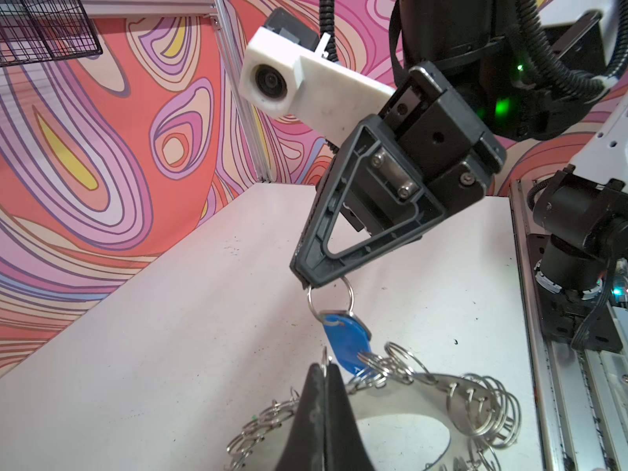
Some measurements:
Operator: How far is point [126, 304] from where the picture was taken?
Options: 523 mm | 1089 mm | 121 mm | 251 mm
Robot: 523 mm
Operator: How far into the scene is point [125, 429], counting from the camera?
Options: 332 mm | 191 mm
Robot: 332 mm
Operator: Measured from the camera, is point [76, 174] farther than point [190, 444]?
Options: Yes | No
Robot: Yes
